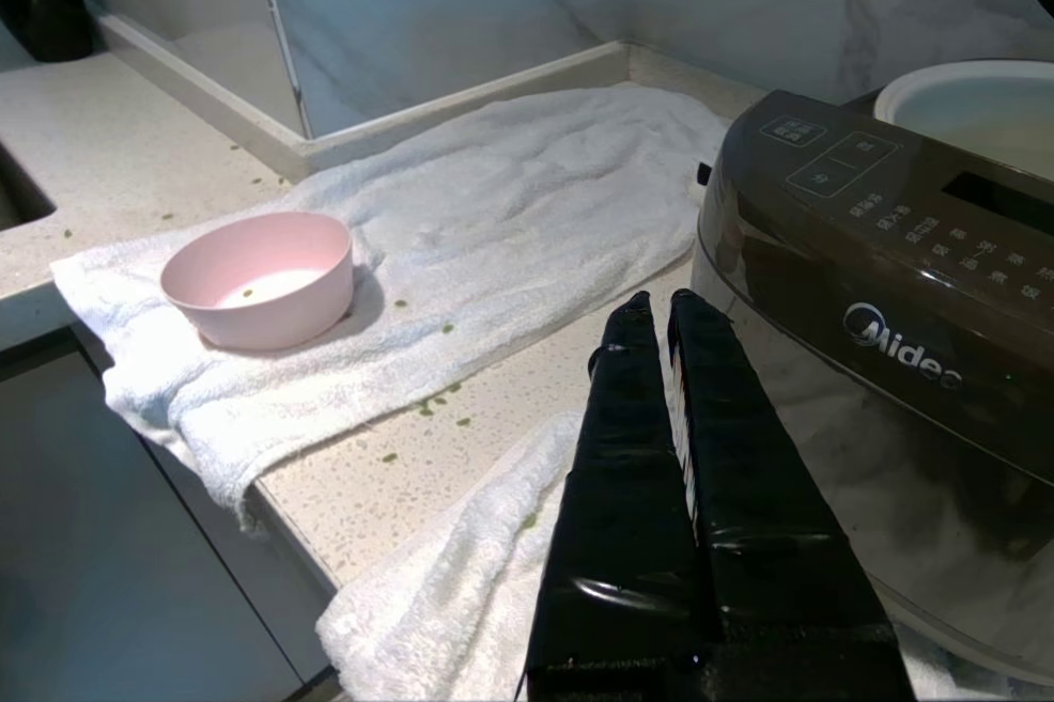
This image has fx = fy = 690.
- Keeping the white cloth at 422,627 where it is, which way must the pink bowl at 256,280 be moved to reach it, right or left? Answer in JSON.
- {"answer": "right"}
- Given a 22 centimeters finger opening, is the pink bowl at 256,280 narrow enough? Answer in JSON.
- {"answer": true}
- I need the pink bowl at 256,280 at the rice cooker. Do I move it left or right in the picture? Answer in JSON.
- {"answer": "right"}
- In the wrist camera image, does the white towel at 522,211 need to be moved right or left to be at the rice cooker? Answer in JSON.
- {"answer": "right"}
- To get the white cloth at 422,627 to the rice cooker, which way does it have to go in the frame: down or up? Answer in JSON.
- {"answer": "up"}
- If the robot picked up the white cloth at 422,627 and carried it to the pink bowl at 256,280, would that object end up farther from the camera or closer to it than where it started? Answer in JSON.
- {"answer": "farther"}
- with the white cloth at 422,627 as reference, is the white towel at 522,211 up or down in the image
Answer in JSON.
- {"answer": "up"}
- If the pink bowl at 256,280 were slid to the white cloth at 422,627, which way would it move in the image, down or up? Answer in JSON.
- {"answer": "down"}
